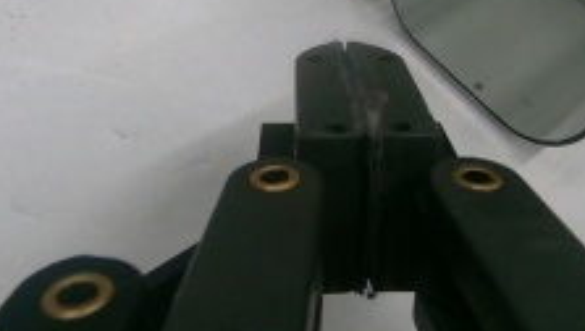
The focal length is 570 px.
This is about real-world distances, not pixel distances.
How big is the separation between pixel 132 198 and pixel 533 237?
0.08 meters

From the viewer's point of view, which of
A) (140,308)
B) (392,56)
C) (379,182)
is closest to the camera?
(140,308)

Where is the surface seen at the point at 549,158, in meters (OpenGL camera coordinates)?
(0.064, 0.002, -0.140)

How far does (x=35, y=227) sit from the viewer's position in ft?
0.36

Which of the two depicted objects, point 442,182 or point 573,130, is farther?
point 573,130

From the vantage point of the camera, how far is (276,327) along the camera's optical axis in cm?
5.5

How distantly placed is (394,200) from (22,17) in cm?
9.9

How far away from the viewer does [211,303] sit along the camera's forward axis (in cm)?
5.8

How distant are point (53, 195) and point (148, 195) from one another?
18 mm

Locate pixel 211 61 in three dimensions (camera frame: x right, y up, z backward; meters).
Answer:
(-0.019, 0.025, -0.136)

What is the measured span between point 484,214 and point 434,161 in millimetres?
17

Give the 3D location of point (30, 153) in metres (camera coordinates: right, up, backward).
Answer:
(-0.053, 0.003, -0.117)

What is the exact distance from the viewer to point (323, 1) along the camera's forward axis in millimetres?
152

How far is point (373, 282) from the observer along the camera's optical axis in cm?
8.8

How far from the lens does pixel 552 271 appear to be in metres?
0.06

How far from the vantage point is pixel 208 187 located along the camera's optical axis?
120 millimetres

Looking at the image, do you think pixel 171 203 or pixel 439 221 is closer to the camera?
pixel 439 221

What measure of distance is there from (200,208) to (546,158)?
0.09 meters

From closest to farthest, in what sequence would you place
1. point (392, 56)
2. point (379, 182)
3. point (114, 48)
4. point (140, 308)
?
point (140, 308), point (379, 182), point (392, 56), point (114, 48)

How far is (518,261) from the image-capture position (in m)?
0.06

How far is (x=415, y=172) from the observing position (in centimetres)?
8.5

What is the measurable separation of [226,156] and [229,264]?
0.06 meters

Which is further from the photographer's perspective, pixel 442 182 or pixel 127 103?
pixel 127 103
